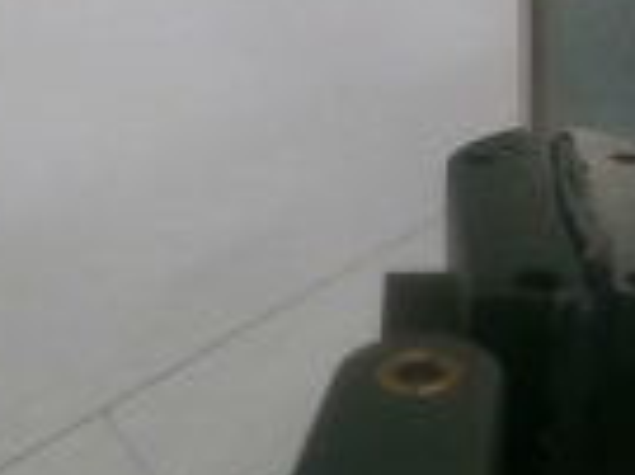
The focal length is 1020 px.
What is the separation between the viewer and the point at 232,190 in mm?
231

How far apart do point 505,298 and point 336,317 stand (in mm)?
129

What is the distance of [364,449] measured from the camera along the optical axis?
0.071m

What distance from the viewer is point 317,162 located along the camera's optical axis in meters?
0.238

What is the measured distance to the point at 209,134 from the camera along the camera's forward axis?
24.0 cm

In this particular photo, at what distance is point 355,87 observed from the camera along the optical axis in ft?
0.832

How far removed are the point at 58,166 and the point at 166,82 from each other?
0.112 ft

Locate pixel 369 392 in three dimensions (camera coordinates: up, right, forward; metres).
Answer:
(-0.012, 0.004, 0.078)

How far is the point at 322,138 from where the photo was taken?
0.797 ft

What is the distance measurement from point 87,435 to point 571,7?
115 mm

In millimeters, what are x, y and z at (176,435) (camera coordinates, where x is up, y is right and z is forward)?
(-37, -26, 195)

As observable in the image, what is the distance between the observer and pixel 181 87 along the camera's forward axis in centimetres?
24.8

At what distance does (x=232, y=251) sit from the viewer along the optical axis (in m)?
0.222

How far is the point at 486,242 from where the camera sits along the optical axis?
0.095 m

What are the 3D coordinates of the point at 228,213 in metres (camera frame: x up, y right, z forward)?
(0.005, -0.018, 0.227)
